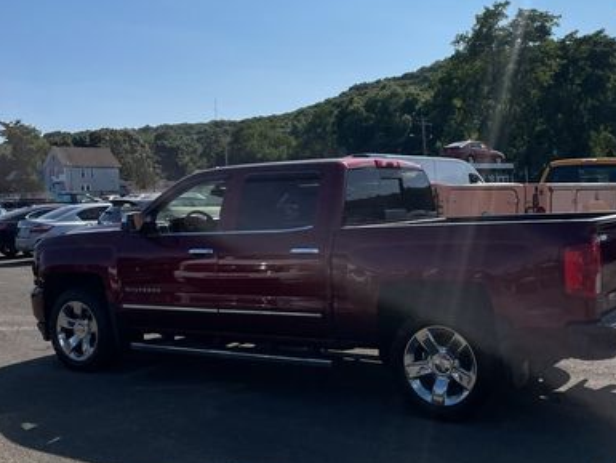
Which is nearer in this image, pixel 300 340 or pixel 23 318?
pixel 300 340

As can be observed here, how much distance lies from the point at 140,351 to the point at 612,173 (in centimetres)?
963

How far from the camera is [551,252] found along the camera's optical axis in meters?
5.12

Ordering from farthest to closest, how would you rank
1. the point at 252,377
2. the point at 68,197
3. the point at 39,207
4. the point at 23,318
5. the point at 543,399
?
the point at 68,197 > the point at 39,207 > the point at 23,318 > the point at 252,377 > the point at 543,399

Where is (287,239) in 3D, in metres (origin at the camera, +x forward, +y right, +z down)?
(6.41, -0.16, 0.07)

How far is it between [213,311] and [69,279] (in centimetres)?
184

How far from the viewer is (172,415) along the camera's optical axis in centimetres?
612

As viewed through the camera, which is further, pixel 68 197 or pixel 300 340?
pixel 68 197

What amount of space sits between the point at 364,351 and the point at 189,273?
211 centimetres

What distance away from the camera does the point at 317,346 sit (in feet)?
20.9

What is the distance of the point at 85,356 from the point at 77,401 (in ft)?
3.57

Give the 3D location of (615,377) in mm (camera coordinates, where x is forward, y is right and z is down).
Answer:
(6697, 2682, 1273)

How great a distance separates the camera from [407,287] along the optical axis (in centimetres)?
572

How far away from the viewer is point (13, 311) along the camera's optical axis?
12.7m

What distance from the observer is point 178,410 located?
626 centimetres

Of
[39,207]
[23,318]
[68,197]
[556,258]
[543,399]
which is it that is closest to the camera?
[556,258]

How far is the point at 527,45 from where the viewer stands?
54.7 metres

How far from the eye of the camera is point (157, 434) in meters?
5.63

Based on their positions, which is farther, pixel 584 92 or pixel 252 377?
pixel 584 92

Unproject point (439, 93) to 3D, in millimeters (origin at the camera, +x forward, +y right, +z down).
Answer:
(59476, 9906, -10399)

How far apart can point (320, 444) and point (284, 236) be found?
6.04 ft

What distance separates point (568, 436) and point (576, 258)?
3.95 ft

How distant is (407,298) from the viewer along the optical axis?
5.71m
